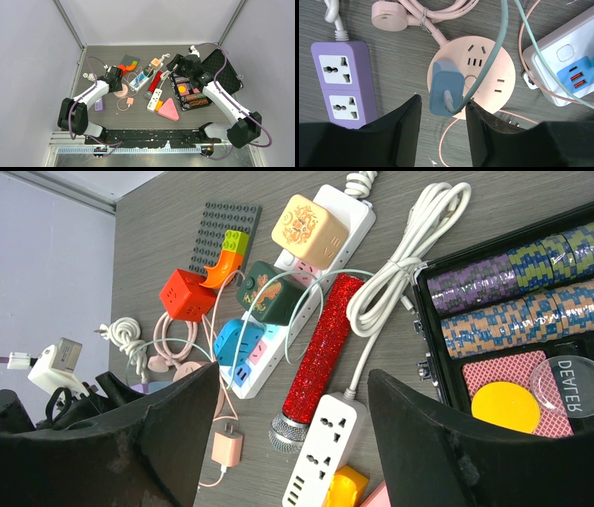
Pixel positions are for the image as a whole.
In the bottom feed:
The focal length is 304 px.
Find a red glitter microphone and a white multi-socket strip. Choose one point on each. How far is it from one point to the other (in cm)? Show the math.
Red glitter microphone: pixel (319, 353), depth ~ 35.6 cm
White multi-socket strip: pixel (326, 451), depth ~ 35.0 cm
Gap in the image plane ~ 11.4 cm
Depth gap = 35.6 - 35.0 = 0.6 cm
Distance = sqrt(gap in the image plane**2 + depth gap**2) = sqrt(11.4**2 + 0.6**2) = 11.4 cm
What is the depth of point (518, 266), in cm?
24.8
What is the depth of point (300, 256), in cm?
32.1
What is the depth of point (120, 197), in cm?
73.3
